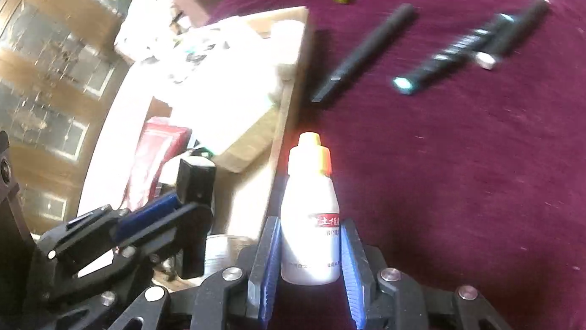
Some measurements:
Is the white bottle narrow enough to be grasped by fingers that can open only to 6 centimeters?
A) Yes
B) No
A
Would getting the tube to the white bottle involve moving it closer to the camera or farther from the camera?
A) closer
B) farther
A
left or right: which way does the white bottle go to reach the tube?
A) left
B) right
A
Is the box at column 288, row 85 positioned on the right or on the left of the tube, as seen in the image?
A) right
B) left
A
